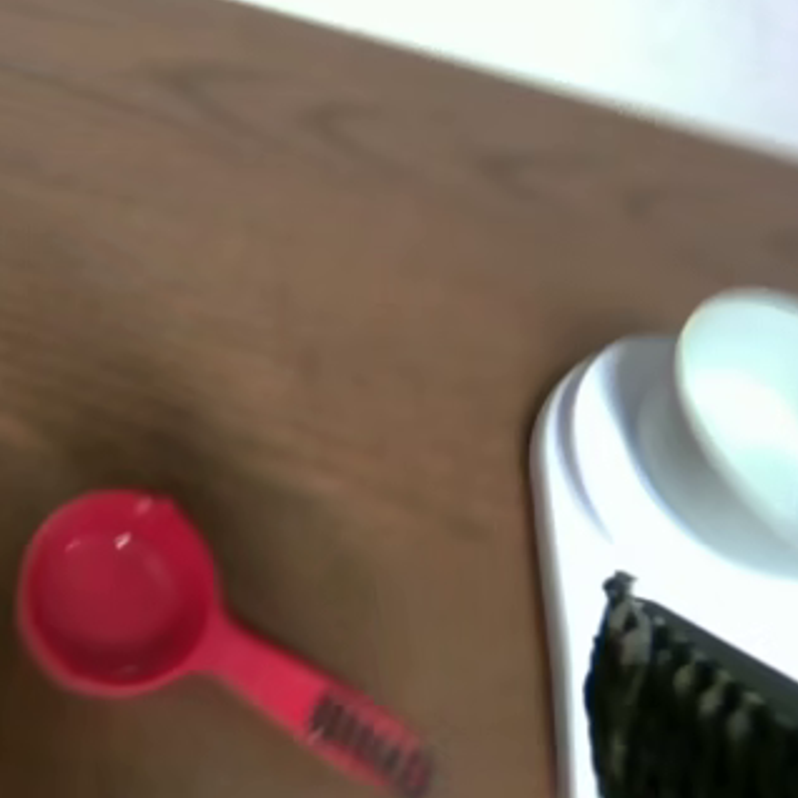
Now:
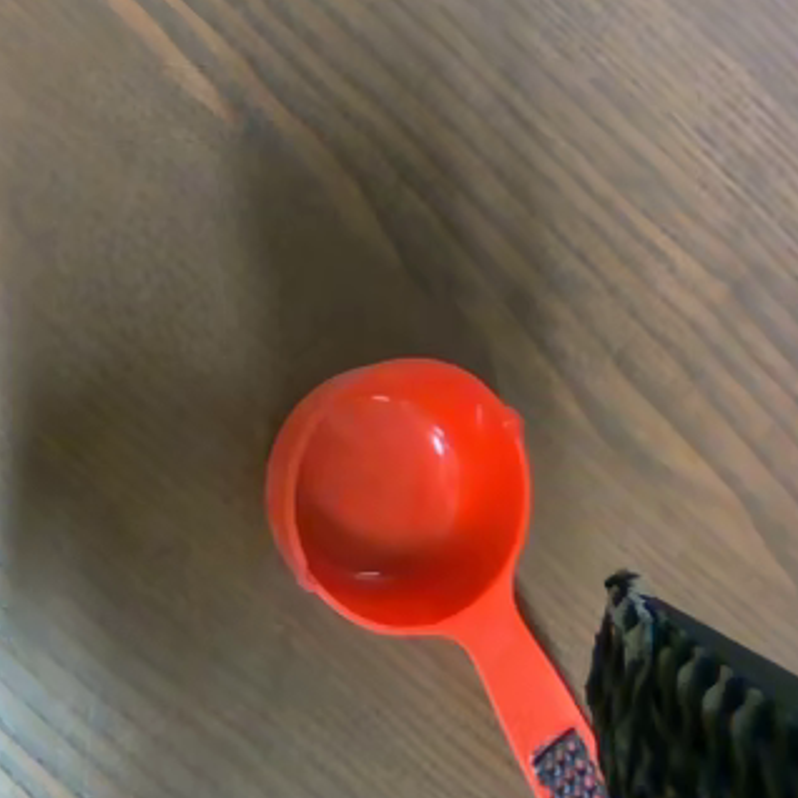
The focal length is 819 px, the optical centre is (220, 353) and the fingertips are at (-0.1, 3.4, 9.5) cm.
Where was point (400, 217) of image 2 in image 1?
[52, 423]
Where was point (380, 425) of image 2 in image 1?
[82, 558]
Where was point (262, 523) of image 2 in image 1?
[35, 672]
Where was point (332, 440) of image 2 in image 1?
[56, 585]
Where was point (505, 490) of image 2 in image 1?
[188, 553]
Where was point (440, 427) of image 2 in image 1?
[123, 537]
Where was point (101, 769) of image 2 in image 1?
out of view
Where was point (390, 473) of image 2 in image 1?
[106, 586]
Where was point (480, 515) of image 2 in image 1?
[183, 580]
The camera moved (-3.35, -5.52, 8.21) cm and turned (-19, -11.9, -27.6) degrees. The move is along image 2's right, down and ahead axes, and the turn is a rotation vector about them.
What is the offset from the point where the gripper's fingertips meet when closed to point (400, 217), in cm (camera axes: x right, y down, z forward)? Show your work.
Same point in image 1: (52, 423)
Lens distortion: small
With the camera's turn undone = (52, 423) rotated by (19, 11.9, 27.6) degrees = (269, 110)
Shift in x = 269 − 400 = -131 px
Pixels from centre = 269 − 220 = 49 px
Depth = (focal length × move right − pixels from centre × move ahead) ÷ shift = (819 × (-3.35) − 49 × 8.21) ÷ (-131) = (-2743.65 − 402.29) ÷ (-131) = -3145.94 ÷ (-131) = 24.0 cm
Right of the camera = (x − centre x) × depth ÷ focal length = (400 − 220) × 24.0 ÷ 819 = 5.3 cm
Down from the camera = (y − centre y) × depth ÷ focal length = (217 − 353) × 24.0 ÷ 819 = -4.0 cm
Offset = (right, down, depth) − fingertips = (5.3, -4.0, 24.0) − (-0.1, 3.4, 9.5) = (5.4, -7.4, 14.5) cm
Between the fingers? no
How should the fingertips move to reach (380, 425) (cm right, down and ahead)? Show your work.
Same point in image 1: (82, 558)
Lens distortion: small
With the camera's turn undone = (82, 558) rotated by (19, 11.9, 27.6) degrees = (237, 246)
Shift in y = 246 − 425 = -179 px
Pixels from centre = 246 − 353 = -107 px
Depth = (focal length × move down − pixels from centre × move ahead) ÷ shift = (819 × (-5.52) − (-107) × 8.21) ÷ (-179) = (-4520.88 − (-878.47)) ÷ (-179) = -3642.41 ÷ (-179) = 20.3 cm
Right of the camera = (x − centre x) × depth ÷ focal length = (380 − 220) × 20.3 ÷ 819 = 4.0 cm
Down from the camera = (y − centre y) × depth ÷ focal length = (425 − 353) × 20.3 ÷ 819 = 1.8 cm
Offset = (right, down, depth) − fingertips = (4.0, 1.8, 20.3) − (-0.1, 3.4, 9.5) = (4.1, -1.6, 10.8) cm
Between the fingers? no
